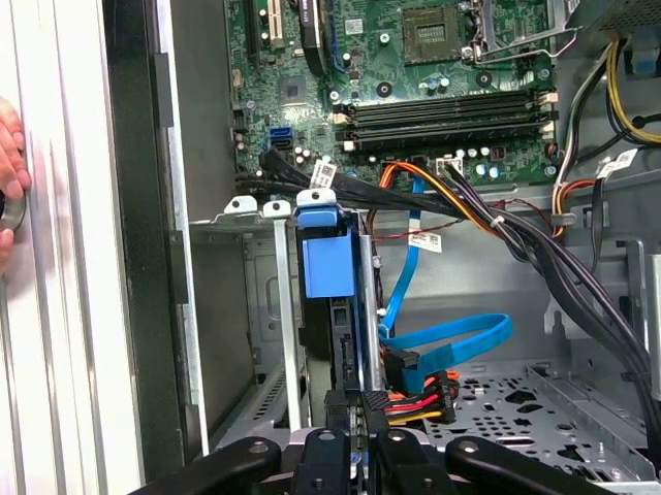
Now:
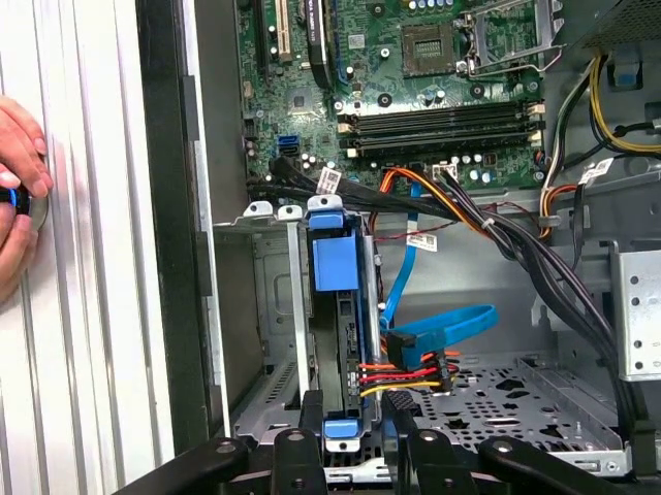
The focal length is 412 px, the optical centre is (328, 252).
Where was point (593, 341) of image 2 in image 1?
[618, 353]
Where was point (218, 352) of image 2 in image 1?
[195, 367]
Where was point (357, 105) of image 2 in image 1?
[355, 95]
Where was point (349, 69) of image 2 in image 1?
[346, 56]
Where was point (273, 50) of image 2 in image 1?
[264, 35]
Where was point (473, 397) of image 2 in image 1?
[481, 411]
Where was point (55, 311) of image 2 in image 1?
[33, 316]
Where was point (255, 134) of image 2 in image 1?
[245, 126]
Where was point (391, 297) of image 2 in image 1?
[392, 302]
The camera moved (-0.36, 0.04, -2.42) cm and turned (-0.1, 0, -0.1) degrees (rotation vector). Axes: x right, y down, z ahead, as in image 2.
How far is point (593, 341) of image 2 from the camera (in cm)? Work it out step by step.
Match in image 1: (618, 353)
Lens distortion: small
Corrected for the turn = (618, 353) rotated by (0.1, 0, 0.1) degrees = (618, 353)
Parallax in x = 618 - 593 = 25 px
Pixels from centre = 618 - 328 = 290 px
Depth = (focal length * move right - pixels from centre * move ahead) / parallax = (412 * (-0.36) - 290 * (-2.42)) / 25 = (-148.32 - (-701.8)) / 25 = 553.48 / 25 = 22.1 cm
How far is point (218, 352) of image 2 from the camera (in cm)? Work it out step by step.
Match in image 1: (195, 367)
Lens distortion: small
Corrected for the turn = (195, 367) rotated by (0.1, 0, 0.1) degrees = (195, 366)
Parallax in x = 195 - 218 = -23 px
Pixels from centre = 195 - 328 = -133 px
Depth = (focal length * move right - pixels from centre * move ahead) / parallax = (412 * (-0.36) - (-133) * (-2.42)) / (-23) = (-148.32 - 321.86) / (-23) = -470.18 / (-23) = 20.4 cm
